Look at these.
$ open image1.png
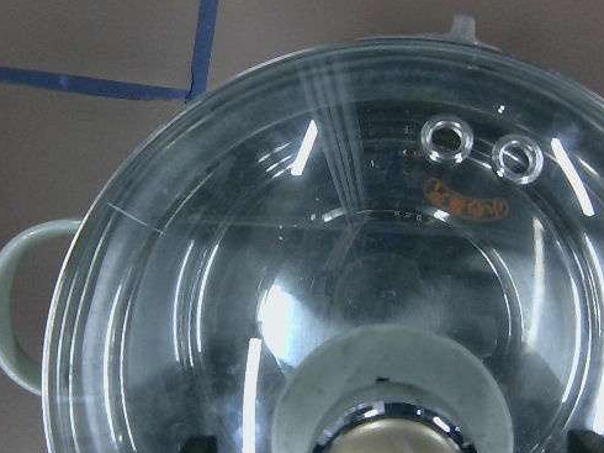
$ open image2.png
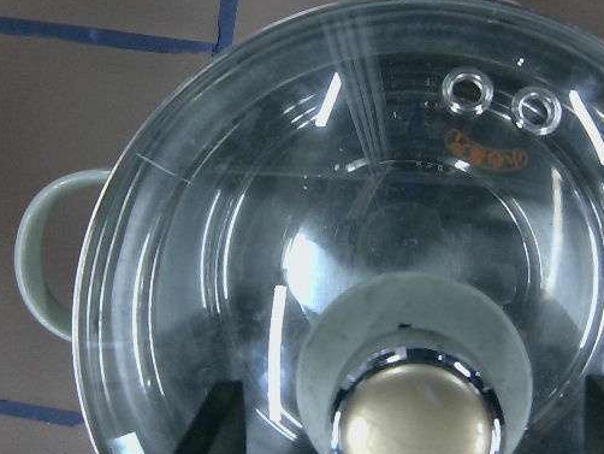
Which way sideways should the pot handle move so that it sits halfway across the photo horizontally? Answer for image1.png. right
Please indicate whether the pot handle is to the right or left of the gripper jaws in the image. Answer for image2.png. left
